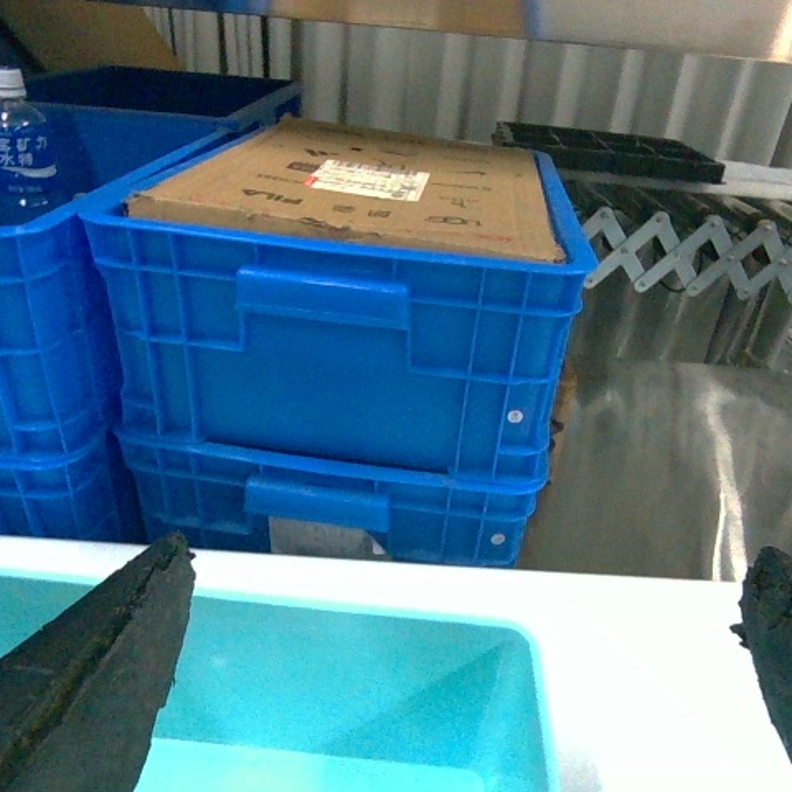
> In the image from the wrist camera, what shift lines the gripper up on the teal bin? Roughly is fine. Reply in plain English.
For a straight-on approach to the teal bin, shift the end effector 6cm to the left and 20cm down.
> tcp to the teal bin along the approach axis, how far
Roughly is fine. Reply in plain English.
To be level with the teal bin, the gripper must still advance 12cm.
